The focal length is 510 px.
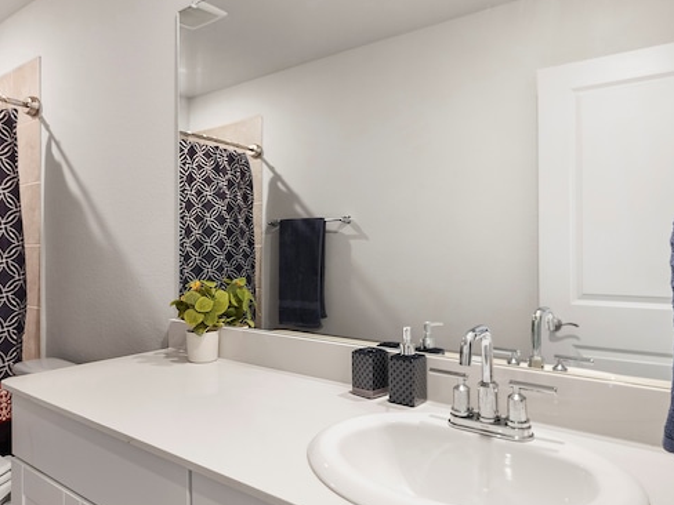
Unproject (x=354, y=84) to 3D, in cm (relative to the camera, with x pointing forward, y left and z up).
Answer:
(134, -4, 44)

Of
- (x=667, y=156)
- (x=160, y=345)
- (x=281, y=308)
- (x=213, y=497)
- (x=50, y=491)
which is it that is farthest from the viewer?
(x=160, y=345)

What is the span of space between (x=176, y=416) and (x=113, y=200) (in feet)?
3.89

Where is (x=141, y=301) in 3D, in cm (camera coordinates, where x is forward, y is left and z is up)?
(182, 71, -18)

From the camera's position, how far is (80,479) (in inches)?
41.0

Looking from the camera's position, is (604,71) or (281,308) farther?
(281,308)

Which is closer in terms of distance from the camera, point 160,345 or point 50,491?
point 50,491

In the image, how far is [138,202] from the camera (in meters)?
1.83

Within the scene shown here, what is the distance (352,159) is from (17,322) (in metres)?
1.59

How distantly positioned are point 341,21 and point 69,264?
158 cm

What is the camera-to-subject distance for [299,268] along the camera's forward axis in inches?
57.5

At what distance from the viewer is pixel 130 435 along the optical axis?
0.92 m

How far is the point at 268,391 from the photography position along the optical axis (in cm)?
120

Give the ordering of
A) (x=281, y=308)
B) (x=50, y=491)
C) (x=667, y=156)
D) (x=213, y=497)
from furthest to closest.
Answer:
(x=281, y=308) → (x=50, y=491) → (x=667, y=156) → (x=213, y=497)

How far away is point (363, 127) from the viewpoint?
132 centimetres

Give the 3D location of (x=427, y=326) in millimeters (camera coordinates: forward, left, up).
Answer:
(1193, -207, -170)

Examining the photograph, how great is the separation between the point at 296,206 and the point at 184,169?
1.56 feet

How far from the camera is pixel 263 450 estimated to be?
854 millimetres

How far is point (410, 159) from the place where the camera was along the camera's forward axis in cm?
124

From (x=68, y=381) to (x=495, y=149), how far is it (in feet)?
3.89

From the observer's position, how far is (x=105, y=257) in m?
1.97

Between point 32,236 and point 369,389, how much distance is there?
6.53 ft

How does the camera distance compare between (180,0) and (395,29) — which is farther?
(180,0)
